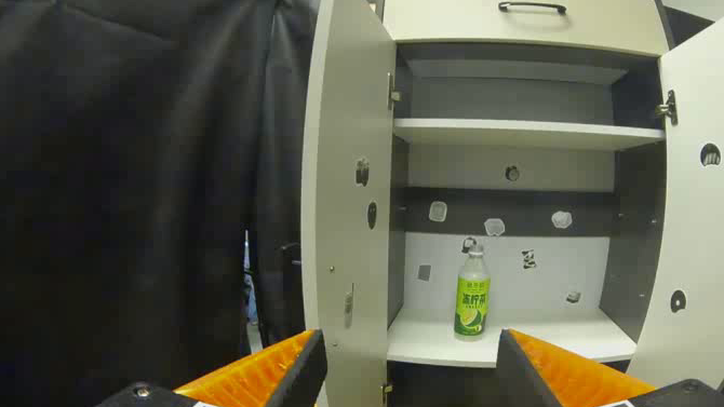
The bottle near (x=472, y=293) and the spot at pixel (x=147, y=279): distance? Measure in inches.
~24 in
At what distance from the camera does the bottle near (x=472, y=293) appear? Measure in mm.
~569 mm
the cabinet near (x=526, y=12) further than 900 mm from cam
No
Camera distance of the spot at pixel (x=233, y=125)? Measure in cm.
~80 cm
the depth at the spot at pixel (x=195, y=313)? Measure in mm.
~684 mm
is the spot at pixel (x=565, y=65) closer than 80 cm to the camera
Yes
